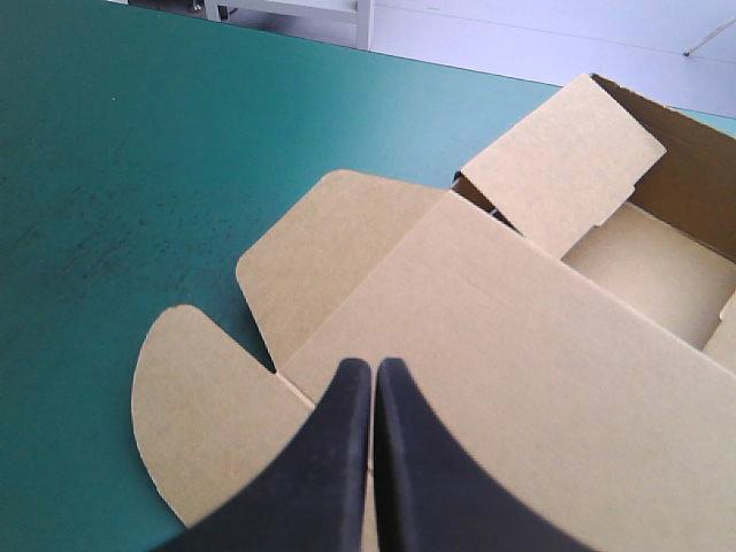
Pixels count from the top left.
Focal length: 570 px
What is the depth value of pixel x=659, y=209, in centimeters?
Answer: 53.5 cm
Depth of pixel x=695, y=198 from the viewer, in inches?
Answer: 19.8 in
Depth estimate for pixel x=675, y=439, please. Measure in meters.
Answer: 0.293 m
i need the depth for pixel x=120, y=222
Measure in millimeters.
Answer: 504 mm
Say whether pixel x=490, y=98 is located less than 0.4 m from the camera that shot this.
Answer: no
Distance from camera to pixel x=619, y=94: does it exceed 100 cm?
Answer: no
